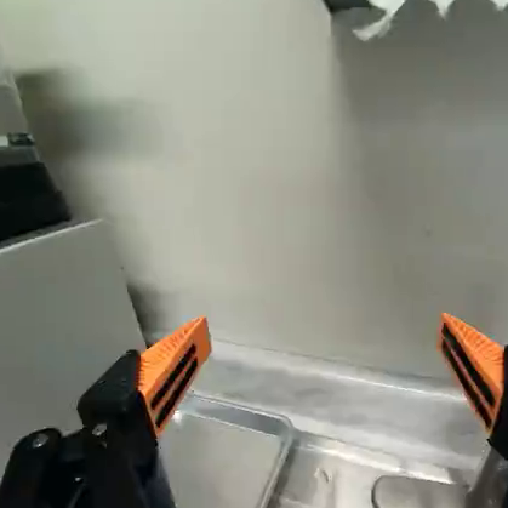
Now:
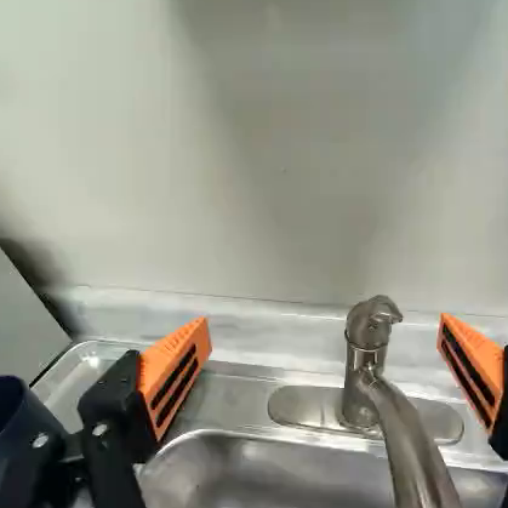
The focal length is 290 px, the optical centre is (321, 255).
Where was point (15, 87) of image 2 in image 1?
[178, 152]
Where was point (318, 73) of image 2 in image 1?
[472, 150]
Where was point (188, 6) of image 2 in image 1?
[358, 94]
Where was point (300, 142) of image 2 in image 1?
[440, 211]
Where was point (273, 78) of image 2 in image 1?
[425, 153]
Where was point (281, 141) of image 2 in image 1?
[421, 209]
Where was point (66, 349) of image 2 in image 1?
hidden
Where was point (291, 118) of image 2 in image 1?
[436, 189]
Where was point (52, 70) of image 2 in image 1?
[217, 140]
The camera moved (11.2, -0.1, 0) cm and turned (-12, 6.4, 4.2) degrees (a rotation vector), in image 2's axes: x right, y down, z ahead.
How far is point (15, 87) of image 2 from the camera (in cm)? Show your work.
In image 1: (178, 152)
Lens distortion: too large to triangulate
Depth by eye ~ 32.0 cm
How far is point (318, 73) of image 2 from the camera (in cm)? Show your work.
In image 1: (472, 150)
Lens distortion: small
Corrected for the turn = (472, 150) rotated by (12, -6.4, -4.2) degrees = (436, 72)
Parallax in x = 436 - 318 = 118 px
Pixels from centre = 436 - 321 = 115 px
Depth = (focal length * move right - pixels from centre * move ahead) / parallax = (290 * 11.2 - 115 * 0) / 118 = (3248 - 0) / 118 = 3248 / 118 = 27.5 cm
